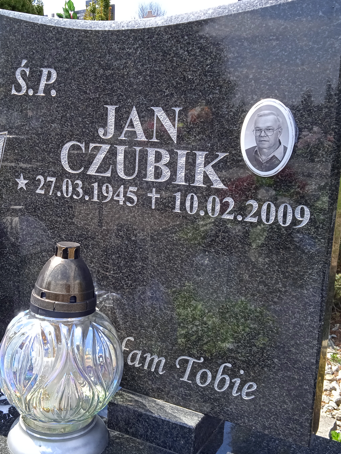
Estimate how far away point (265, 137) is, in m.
0.832
